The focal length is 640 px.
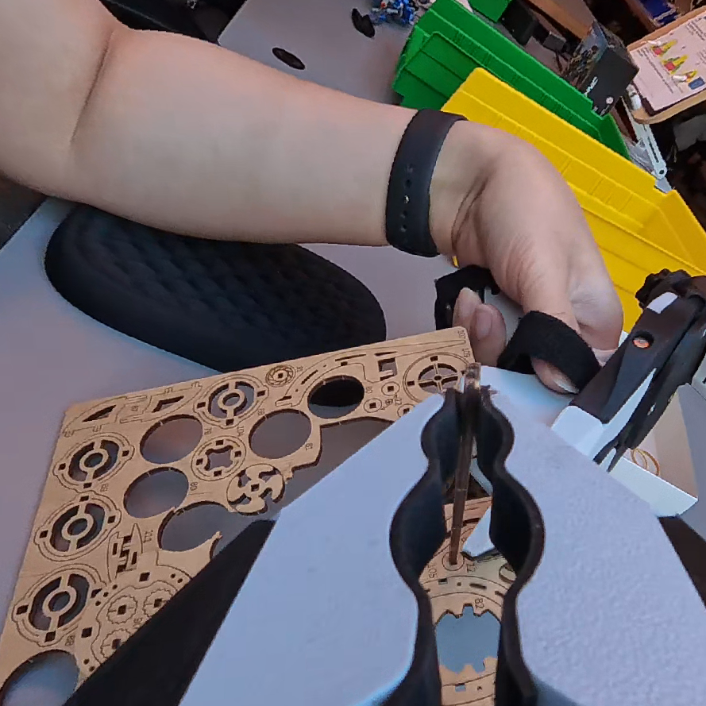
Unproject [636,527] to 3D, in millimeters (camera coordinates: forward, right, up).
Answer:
(84, 41, -25)

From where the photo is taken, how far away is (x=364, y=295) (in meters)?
0.451

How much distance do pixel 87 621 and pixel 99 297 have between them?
17.7 cm

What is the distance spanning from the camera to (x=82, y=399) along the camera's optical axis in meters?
0.324

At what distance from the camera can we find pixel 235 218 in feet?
1.230

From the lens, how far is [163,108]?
36.6 cm

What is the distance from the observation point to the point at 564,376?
234 millimetres

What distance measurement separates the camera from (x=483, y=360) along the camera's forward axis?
287mm

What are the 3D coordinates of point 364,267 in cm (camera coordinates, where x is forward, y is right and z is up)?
(51.1, 1.5, 6.1)

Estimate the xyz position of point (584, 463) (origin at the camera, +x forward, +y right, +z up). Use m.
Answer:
(0.101, 0.039, -0.019)

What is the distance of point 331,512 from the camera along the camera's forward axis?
0.096 metres

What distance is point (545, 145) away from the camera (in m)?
0.693

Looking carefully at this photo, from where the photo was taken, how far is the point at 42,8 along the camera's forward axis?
35.5cm
